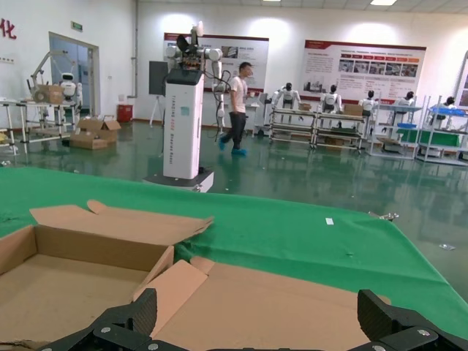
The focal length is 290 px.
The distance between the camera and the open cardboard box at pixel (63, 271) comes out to 43.7 centimetres.
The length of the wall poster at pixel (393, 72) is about 252.5 centimetres.
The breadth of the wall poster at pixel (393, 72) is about 117.1 centimetres.
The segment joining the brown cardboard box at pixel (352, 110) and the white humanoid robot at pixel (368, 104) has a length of 33.8 centimetres.
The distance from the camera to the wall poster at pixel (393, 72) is 618.9 centimetres.
